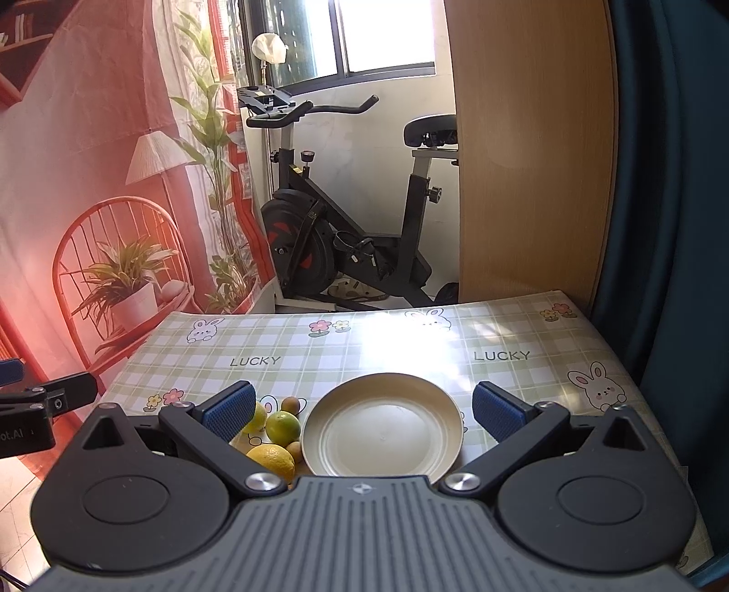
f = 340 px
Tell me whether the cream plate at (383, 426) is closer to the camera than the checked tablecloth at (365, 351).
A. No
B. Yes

B

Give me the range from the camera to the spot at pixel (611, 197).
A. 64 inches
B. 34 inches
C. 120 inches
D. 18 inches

D

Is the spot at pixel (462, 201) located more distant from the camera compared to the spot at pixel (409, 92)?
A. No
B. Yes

A

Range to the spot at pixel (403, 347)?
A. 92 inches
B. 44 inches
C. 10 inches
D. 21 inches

D

